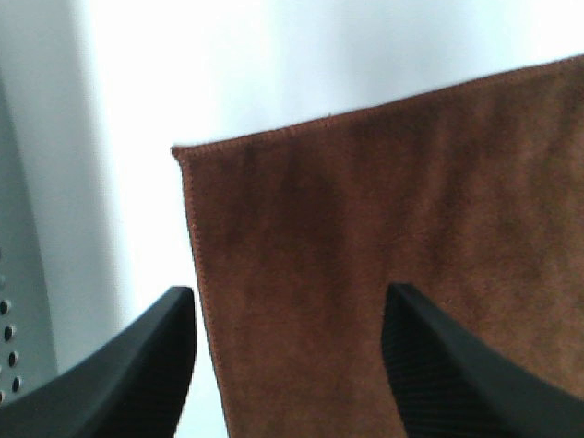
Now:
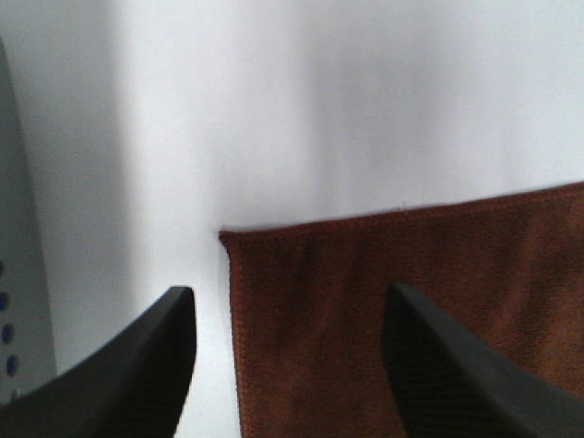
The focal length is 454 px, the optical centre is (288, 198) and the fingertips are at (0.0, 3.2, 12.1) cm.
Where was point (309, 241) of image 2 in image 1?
[249, 149]
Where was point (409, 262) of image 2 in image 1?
[336, 161]
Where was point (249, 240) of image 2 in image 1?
[197, 152]
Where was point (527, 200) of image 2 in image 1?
[437, 96]
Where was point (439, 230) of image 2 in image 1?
[361, 130]
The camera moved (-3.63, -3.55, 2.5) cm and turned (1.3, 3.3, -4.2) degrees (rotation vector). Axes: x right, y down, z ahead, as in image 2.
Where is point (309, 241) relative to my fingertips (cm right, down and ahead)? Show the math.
In image 1: (249, 149)
Lens distortion: small
Corrected for the turn = (249, 149) rotated by (-1.3, -3.3, 4.2) degrees = (226, 155)
Shift in y = 155 - 241 = -86 px
Pixels from centre = 155 - 198 = -43 px
Depth = (focal length * move down - pixels from centre * move ahead) / shift = (454 * (-3.55) - (-43) * 2.5) / (-86) = (-1611.7 - (-107.5)) / (-86) = -1504.2 / (-86) = 17.5 cm
Right of the camera = (x - centre x) * depth / focal length = (309 - 288) * 17.5 / 454 = 0.8 cm
Down from the camera = (y - centre y) * depth / focal length = (241 - 198) * 17.5 / 454 = 1.7 cm
From the fingertips = (right, down, depth) - fingertips = (0.8, 1.7, 17.5) - (0.0, 3.2, 12.1) = (0.8, -1.5, 5.4) cm
Would the fingertips close on that exact spot? no
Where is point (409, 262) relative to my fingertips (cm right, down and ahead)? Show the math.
In image 1: (336, 161)
Lens distortion: small
Corrected for the turn = (336, 161) rotated by (-1.3, -3.3, 4.2) degrees = (312, 174)
Shift in x = 312 - 409 = -97 px
Pixels from centre = 312 - 288 = 24 px
Depth = (focal length * move right - pixels from centre * move ahead) / shift = (454 * (-3.63) - 24 * 2.5) / (-97) = (-1648.02 - 60) / (-97) = -1708.02 / (-97) = 17.6 cm
Right of the camera = (x - centre x) * depth / focal length = (409 - 288) * 17.6 / 454 = 4.7 cm
Down from the camera = (y - centre y) * depth / focal length = (262 - 198) * 17.6 / 454 = 2.5 cm
From the fingertips = (right, down, depth) - fingertips = (4.7, 2.5, 17.6) - (0.0, 3.2, 12.1) = (4.7, -0.7, 5.5) cm
Would the fingertips close on that exact spot? no
